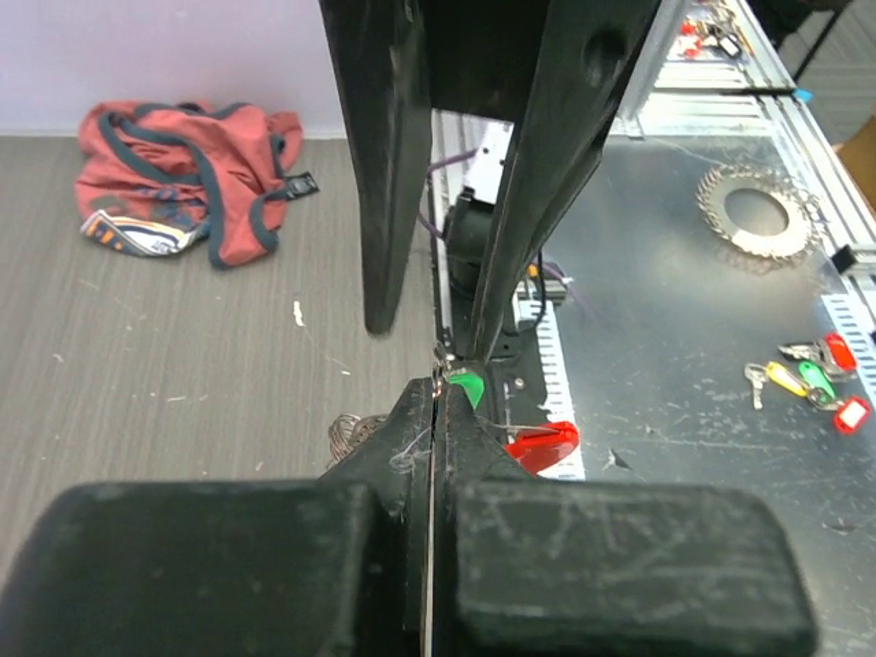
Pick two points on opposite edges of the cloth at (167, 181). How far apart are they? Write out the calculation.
Real span ≈ 23.2 cm
Edges: (79, 177), (283, 188)
Span in pixels = √((283 − 79)² + (188 − 177)²) = 204 px
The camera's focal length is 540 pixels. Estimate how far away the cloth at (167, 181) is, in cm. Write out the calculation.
Depth = focal length × real span ÷ span in pixels = 540 × 23.2 ÷ 204 = 61.4 cm
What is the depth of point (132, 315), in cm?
57.9
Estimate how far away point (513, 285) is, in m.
0.134
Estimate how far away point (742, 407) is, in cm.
56.7
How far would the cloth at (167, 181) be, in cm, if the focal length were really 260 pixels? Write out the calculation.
Depth = focal length × real span ÷ span in pixels = 260 × 23.2 ÷ 204 = 29.6 cm
